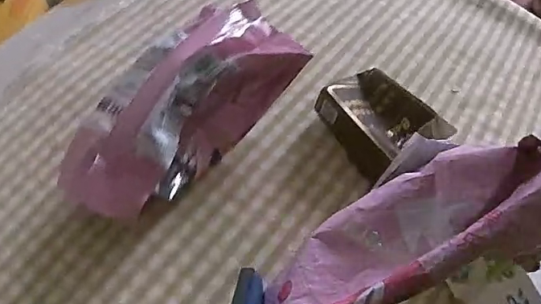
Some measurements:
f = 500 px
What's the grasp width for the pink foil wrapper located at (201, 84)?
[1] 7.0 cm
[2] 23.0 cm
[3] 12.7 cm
[1]
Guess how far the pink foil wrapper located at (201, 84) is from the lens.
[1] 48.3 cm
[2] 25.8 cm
[2]
